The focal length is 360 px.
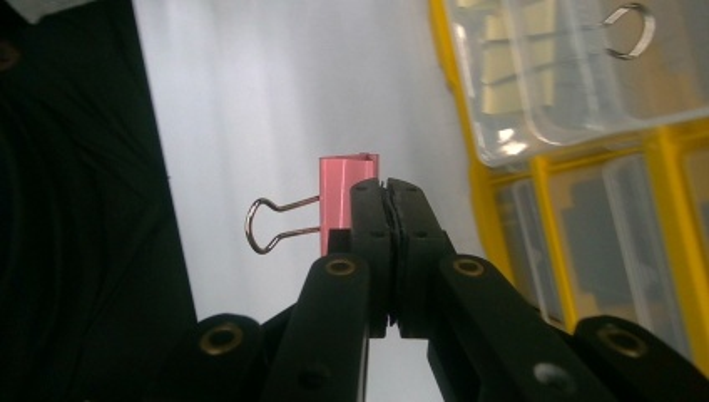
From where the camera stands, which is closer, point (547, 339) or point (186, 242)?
point (547, 339)

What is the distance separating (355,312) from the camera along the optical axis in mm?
63

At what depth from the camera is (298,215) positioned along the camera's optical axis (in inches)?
14.25

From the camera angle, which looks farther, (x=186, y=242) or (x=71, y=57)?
(x=71, y=57)

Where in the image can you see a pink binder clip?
(343, 201)

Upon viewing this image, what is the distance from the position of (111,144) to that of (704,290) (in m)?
0.52

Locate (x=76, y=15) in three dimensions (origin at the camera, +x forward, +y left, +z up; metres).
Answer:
(0.417, 0.320, 0.215)

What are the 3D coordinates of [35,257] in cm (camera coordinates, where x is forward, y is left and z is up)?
(35.1, 30.9, -5.3)

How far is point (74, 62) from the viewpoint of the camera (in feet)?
1.32

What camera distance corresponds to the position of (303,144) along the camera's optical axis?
36.4 centimetres

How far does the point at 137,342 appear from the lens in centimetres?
41.6

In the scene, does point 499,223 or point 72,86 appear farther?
point 72,86

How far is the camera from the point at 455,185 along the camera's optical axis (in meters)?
0.37

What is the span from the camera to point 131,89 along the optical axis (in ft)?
1.34

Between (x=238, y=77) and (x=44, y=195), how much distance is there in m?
0.23

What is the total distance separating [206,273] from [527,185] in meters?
0.30

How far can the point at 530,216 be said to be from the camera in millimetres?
271

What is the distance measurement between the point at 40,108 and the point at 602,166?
0.53 m
